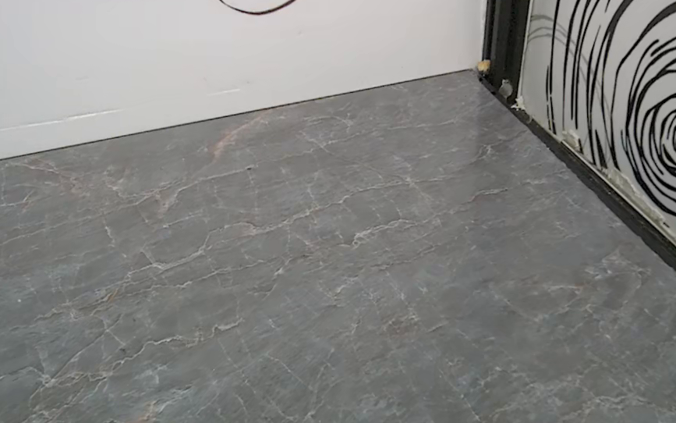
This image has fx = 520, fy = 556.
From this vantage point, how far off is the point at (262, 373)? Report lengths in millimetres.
approx. 248 mm

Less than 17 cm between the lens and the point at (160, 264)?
no

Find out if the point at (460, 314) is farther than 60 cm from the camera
no

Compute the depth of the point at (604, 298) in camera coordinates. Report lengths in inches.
approx. 10.3 in

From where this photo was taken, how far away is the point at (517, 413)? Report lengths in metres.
approx. 0.218 m

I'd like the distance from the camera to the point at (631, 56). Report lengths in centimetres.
approx. 36.5 cm

